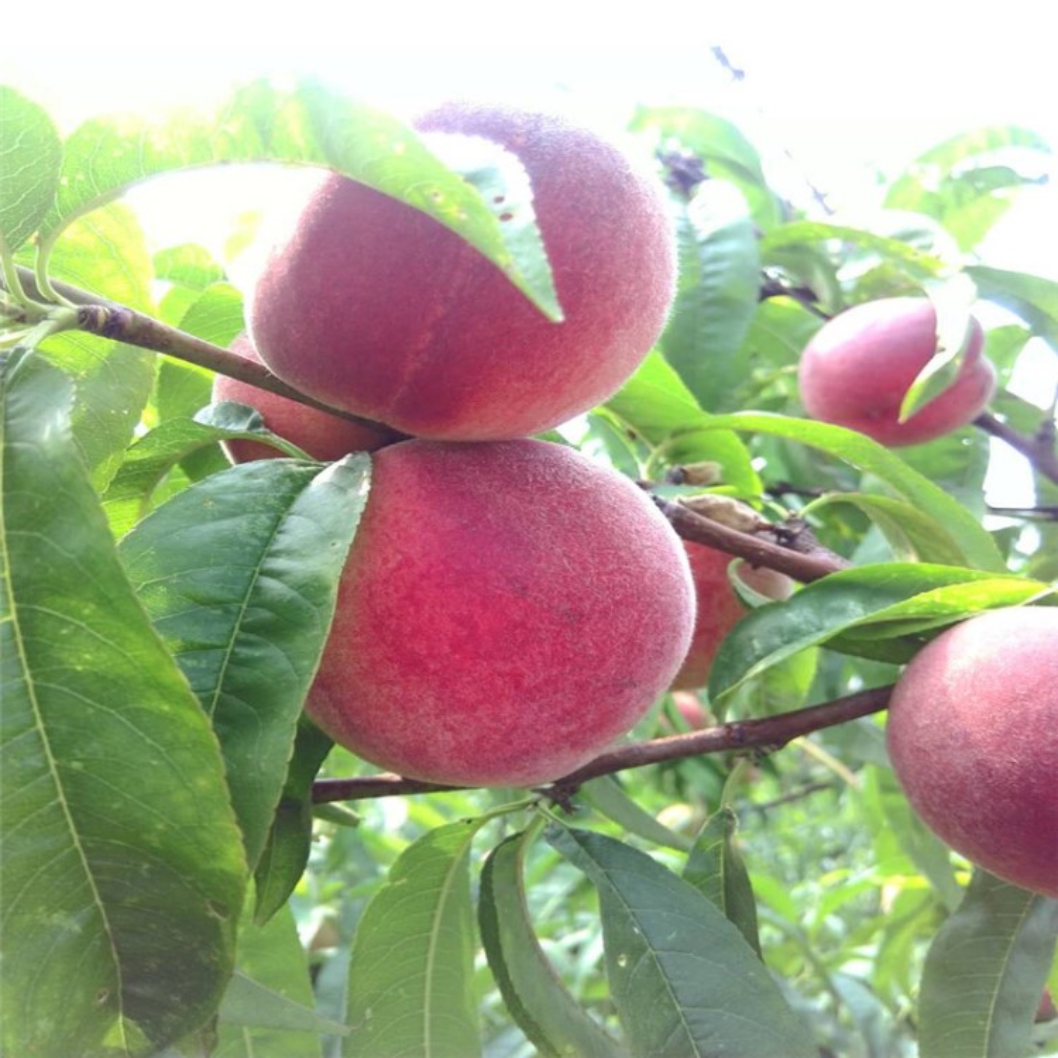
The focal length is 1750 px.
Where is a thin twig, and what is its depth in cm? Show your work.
Position in the image: (642, 751)
Edge pixels: (316, 801), (888, 704)
Span in the image = √((888 − 316)² + (801 − 704)²) = 580 px
Actual span ≈ 12.2 cm
Distance = focal length × actual span ÷ span in the image = 1750 × 12.2 ÷ 580 = 36.8 cm
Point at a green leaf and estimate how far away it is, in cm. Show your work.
Position in the image: (323, 146)
Edge pixels: (74, 133), (531, 201)
Span in the image = √((531 − 74)² + (201 − 133)²) = 462 px
Actual span ≈ 6.9 cm
Distance = focal length × actual span ÷ span in the image = 1750 × 6.9 ÷ 462 = 26.1 cm
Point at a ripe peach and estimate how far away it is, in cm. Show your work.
Position in the image: (459, 308)
Edge pixels: (256, 342), (670, 244)
Span in the image = √((670 − 256)² + (342 − 244)²) = 425 px
Actual span ≈ 7.3 cm
Distance = focal length × actual span ÷ span in the image = 1750 × 7.3 ÷ 425 = 30.1 cm
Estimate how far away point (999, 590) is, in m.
0.350
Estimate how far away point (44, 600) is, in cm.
25.2
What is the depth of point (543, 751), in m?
0.304
